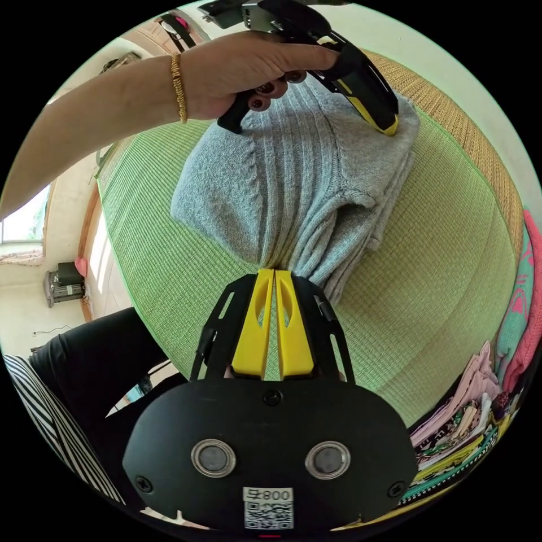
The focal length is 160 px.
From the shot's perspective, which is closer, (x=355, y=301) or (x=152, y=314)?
(x=355, y=301)

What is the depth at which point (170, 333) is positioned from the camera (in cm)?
27.3

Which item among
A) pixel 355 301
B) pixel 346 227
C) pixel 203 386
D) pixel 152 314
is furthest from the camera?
pixel 152 314

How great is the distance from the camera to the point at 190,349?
262 millimetres

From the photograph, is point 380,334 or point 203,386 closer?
point 203,386

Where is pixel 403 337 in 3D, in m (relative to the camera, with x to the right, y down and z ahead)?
(0.194, 0.094, 0.181)

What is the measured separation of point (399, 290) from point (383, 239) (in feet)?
0.246

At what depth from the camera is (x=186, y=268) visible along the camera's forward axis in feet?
0.842

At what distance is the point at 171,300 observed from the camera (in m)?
0.269

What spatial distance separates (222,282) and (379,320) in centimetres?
24.0

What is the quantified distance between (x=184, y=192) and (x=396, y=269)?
0.302 metres

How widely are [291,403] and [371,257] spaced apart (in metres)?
0.206

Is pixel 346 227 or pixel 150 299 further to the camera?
pixel 150 299

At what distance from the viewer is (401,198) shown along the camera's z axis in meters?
0.173

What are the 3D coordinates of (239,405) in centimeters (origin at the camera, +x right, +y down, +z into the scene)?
(-1.1, 4.4, 4.2)

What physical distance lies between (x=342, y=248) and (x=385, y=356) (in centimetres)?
18.7

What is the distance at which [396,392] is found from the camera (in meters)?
0.179

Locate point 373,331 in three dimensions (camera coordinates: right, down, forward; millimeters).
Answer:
(143, 80, 195)

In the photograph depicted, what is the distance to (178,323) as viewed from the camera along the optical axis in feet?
0.876

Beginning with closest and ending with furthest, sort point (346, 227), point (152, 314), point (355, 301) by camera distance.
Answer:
point (346, 227), point (355, 301), point (152, 314)

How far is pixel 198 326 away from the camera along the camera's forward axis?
10.05 inches

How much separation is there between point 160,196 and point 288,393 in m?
0.399

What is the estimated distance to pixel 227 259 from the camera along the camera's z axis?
234mm
